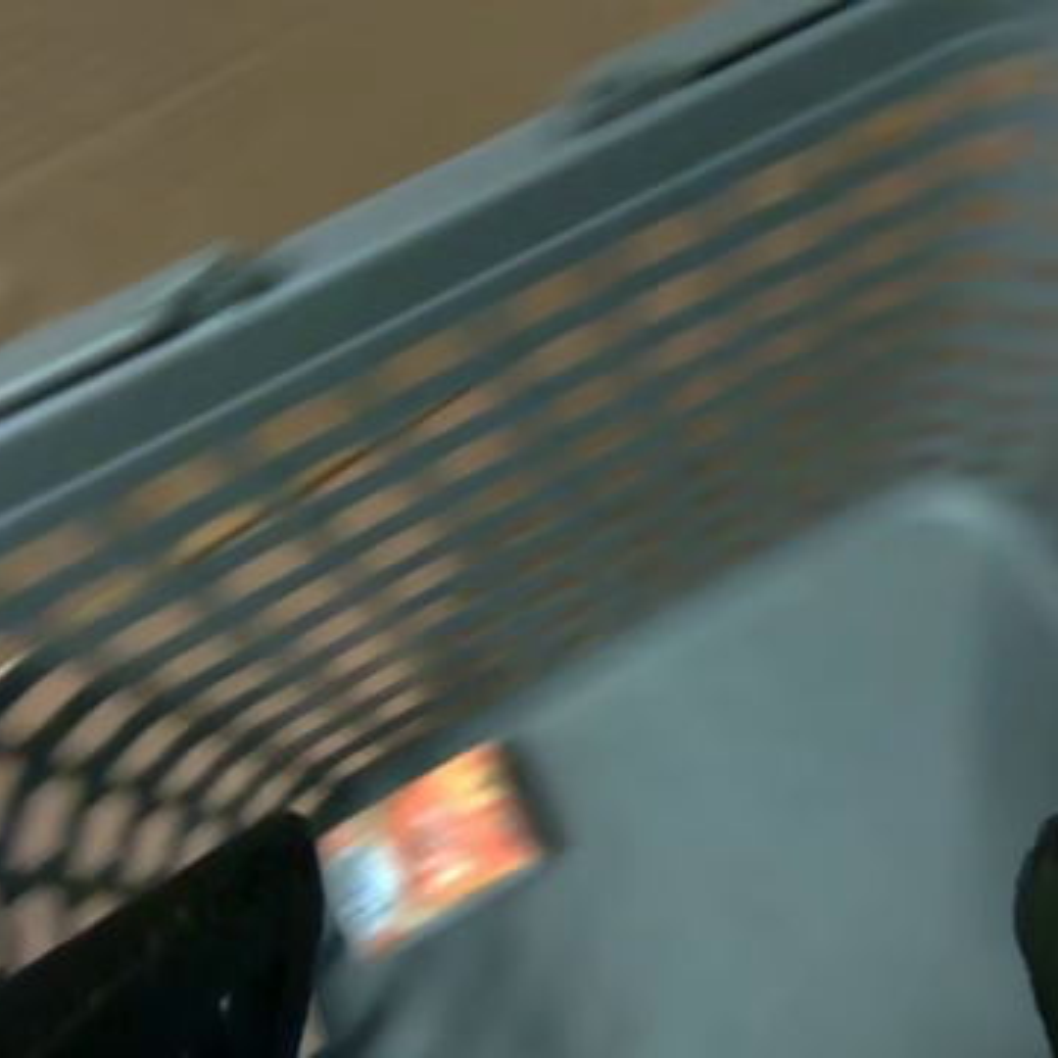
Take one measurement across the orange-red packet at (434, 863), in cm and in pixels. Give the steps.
Actual size ~ 5.2 cm
Opposite edges: (395, 795), (461, 909)
Size in the image = sqrt((461 - 395)**2 + (909 - 795)**2) = 132 px
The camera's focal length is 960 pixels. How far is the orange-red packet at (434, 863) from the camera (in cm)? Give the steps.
Depth = focal length * actual size / size in the image = 960 * 5.2 / 132 = 37.8 cm
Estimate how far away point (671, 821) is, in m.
0.395
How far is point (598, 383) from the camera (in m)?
0.288
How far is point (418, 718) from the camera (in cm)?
39.2
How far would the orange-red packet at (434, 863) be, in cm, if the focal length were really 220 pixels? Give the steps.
Depth = focal length * actual size / size in the image = 220 * 5.2 / 132 = 8.7 cm
